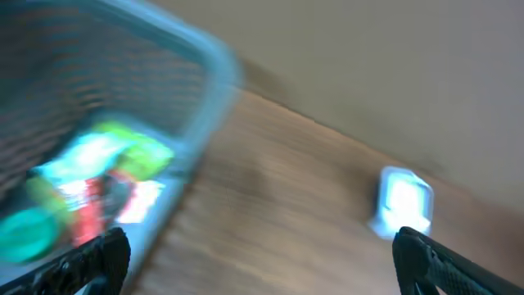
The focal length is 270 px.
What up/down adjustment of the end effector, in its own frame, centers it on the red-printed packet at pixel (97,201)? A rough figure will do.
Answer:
8 inches down.
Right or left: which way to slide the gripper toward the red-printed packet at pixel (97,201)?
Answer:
Left.
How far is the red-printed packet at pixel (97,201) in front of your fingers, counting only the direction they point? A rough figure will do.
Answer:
11 inches.
